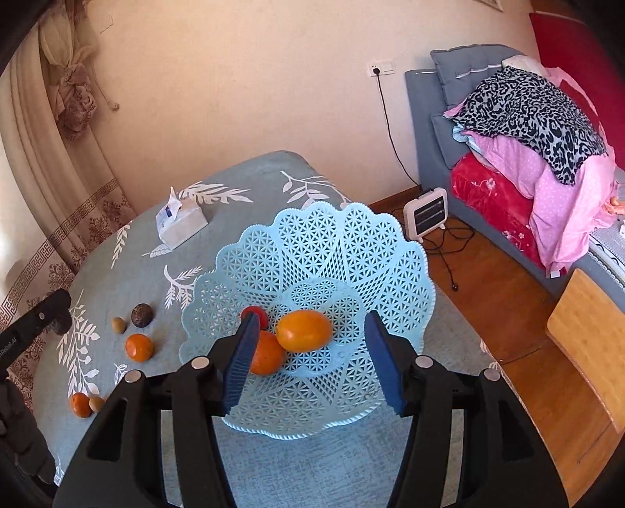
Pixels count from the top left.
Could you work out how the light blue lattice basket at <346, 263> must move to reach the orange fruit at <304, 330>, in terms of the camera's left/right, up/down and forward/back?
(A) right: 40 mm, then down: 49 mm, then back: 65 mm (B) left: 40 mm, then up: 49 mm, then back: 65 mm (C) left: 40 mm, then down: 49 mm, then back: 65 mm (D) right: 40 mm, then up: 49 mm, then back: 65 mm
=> C
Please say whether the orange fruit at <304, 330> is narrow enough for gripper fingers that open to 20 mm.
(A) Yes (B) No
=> B
